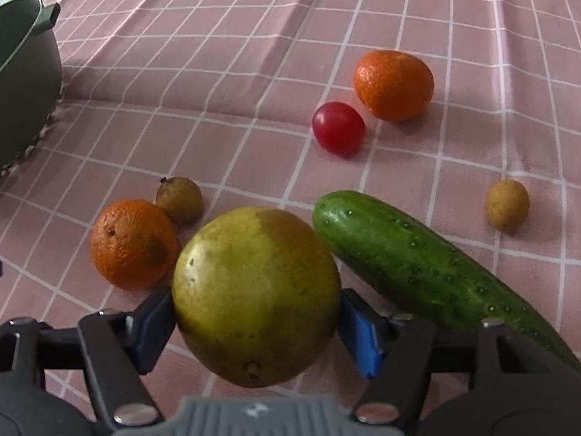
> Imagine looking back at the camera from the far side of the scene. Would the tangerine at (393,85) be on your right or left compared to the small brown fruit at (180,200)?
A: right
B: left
B
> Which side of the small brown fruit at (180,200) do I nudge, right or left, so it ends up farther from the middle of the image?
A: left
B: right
B
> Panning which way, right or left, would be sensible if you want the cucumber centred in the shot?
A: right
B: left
A
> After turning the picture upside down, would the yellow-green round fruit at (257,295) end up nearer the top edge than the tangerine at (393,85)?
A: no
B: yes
B
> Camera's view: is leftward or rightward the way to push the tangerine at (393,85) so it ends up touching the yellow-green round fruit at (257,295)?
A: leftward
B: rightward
A
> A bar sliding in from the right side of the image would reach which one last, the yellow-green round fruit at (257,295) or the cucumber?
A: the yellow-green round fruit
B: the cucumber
A
